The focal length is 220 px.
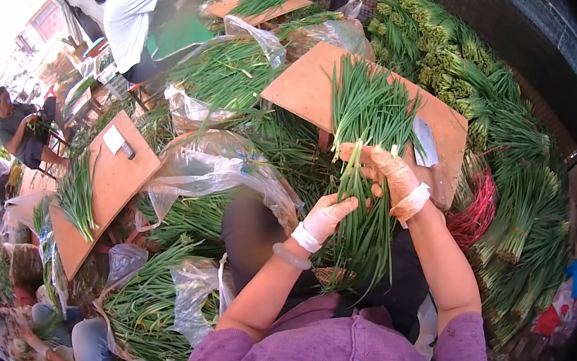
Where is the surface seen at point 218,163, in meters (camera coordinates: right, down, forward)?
(-0.205, -0.050, 0.625)

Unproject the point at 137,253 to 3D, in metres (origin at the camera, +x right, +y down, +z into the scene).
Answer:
(-0.514, 0.261, 0.599)

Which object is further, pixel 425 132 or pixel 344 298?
pixel 425 132

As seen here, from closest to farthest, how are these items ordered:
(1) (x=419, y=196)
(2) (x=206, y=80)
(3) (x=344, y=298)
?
(1) (x=419, y=196) < (3) (x=344, y=298) < (2) (x=206, y=80)

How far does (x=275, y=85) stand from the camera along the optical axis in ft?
2.244

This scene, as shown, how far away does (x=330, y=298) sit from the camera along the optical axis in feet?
1.288

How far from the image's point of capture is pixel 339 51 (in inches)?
29.14

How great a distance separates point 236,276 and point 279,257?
0.211m

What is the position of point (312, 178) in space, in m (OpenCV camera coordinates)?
(0.089, -0.006, 0.825)

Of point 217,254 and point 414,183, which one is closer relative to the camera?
point 414,183

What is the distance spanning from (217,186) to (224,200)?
64 millimetres

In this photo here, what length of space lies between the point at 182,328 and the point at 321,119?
719mm

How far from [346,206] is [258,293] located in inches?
7.88

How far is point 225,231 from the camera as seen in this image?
52.4cm

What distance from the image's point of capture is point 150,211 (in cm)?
72.6

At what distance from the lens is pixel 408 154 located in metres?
0.557

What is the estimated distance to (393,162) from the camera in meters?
0.284

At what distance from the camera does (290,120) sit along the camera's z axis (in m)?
0.923

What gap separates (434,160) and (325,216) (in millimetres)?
427

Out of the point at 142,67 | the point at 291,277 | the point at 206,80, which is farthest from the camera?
the point at 142,67

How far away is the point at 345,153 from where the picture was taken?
34.2 cm

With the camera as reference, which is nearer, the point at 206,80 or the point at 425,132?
the point at 425,132

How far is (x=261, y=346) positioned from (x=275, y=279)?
0.115 meters
